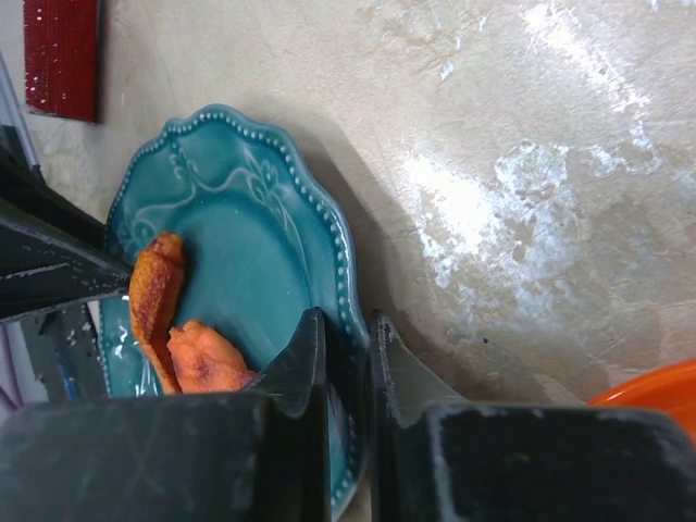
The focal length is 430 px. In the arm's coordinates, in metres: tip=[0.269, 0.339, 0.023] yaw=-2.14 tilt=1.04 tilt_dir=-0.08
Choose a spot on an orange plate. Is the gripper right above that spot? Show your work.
Orange plate: at (666, 390)
Where the gripper would land: (369, 316)
Offset right in the picture ≈ 0.090 m
Offset up in the picture ≈ -0.009 m
Picture right, in the arm's axes = (cos(yaw), sin(yaw)) = (cos(-2.14), sin(-2.14)) = (-0.539, -0.842)
Picture up, in the arm's axes = (-sin(yaw), cos(yaw)) = (0.842, -0.539)
Move = offset right × picture right + offset up × picture up = 0.090 × (-0.539, -0.842) + (-0.009) × (0.842, -0.539) = (-0.056, -0.071) m
Goal = tip + move = (0.269, 0.339) + (-0.056, -0.071) = (0.213, 0.268) m
Distance to move = √((-0.056)² + (-0.071)²) = 0.090 m
Lined up (within 0.02 m)? 0.090 ≥ 0.02, so no
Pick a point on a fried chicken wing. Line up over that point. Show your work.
Fried chicken wing: at (158, 276)
Where the gripper would land: (369, 316)
Offset right in the picture ≈ -0.106 m
Offset up in the picture ≈ 0.013 m
Picture right, in the arm's axes = (cos(yaw), sin(yaw)) = (cos(-2.14), sin(-2.14)) = (-0.539, -0.842)
Picture up, in the arm's axes = (-sin(yaw), cos(yaw)) = (0.842, -0.539)
Move = offset right × picture right + offset up × picture up = -0.106 × (-0.539, -0.842) + 0.013 × (0.842, -0.539) = (0.068, 0.082) m
Goal = tip + move = (0.269, 0.339) + (0.068, 0.082) = (0.337, 0.421) m
Distance to move = √(0.068² + 0.082²) = 0.107 m
Already lined up (within 0.02 m)? 0.107 ≥ 0.02, so no
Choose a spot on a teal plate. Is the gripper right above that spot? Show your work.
Teal plate: at (223, 179)
Where the gripper would land: (369, 316)
Offset right in the picture ≈ -0.067 m
Offset up in the picture ≈ 0.056 m
Picture right, in the arm's axes = (cos(yaw), sin(yaw)) = (cos(-2.14), sin(-2.14)) = (-0.539, -0.842)
Picture up, in the arm's axes = (-sin(yaw), cos(yaw)) = (0.842, -0.539)
Move = offset right × picture right + offset up × picture up = -0.067 × (-0.539, -0.842) + 0.056 × (0.842, -0.539) = (0.083, 0.026) m
Goal = tip + move = (0.269, 0.339) + (0.083, 0.026) = (0.352, 0.365) m
Distance to move = √(0.083² + 0.026²) = 0.087 m
Lined up (within 0.02 m)? 0.087 ≥ 0.02, so no
